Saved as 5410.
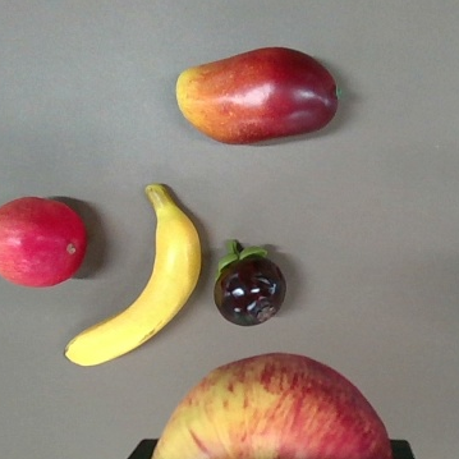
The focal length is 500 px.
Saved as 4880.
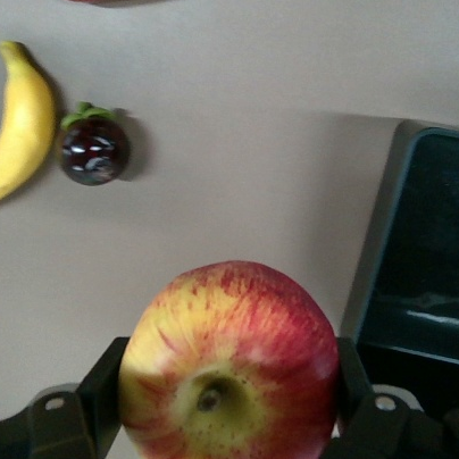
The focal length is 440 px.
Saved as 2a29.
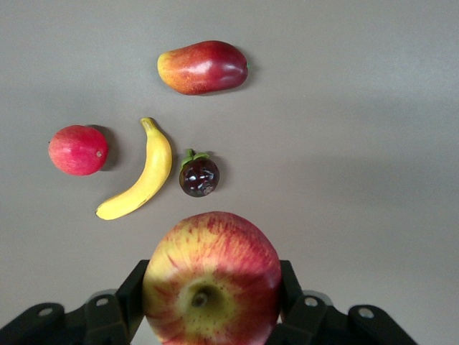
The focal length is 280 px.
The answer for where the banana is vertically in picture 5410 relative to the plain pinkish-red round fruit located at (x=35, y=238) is down.
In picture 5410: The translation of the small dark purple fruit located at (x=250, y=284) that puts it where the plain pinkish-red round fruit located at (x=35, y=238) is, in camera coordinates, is 173 mm to the left, 37 mm up and 6 mm back.
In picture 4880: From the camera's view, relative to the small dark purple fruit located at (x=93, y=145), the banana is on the left.
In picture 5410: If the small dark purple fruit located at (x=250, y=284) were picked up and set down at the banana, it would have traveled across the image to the left.
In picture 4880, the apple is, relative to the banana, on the right.
